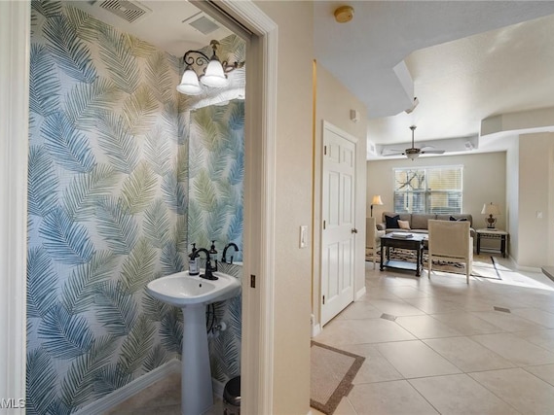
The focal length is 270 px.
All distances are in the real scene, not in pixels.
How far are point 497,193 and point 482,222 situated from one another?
32.0 inches

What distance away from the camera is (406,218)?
794cm

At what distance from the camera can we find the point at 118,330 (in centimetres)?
187

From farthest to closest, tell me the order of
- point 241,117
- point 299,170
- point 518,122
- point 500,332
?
point 518,122
point 500,332
point 241,117
point 299,170

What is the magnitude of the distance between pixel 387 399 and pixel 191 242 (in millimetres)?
1847

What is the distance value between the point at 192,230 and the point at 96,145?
91 cm

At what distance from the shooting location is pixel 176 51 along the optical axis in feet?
7.10

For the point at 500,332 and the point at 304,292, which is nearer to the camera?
the point at 304,292

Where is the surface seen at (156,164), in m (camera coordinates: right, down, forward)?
(-0.97, -0.34, 2.10)

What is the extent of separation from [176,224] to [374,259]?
4221 mm

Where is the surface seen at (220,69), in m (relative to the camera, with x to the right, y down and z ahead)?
(-0.39, -0.95, 1.82)

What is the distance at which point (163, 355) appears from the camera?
7.02 feet

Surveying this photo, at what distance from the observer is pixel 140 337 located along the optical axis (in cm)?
200

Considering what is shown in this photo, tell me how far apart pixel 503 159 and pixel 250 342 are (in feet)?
28.2

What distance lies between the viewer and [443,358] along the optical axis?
2.37 meters

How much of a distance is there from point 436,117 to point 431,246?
7.99 feet

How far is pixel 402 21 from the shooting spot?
1.95 m

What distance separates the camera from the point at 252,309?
1227 millimetres

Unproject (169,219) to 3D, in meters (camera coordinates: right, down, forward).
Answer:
(-0.90, 0.10, 2.20)

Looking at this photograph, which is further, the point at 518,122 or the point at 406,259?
the point at 406,259

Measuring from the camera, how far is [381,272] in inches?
202

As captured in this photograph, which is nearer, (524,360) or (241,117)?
(241,117)

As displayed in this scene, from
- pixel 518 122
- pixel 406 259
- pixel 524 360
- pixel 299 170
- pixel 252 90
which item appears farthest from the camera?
pixel 406 259
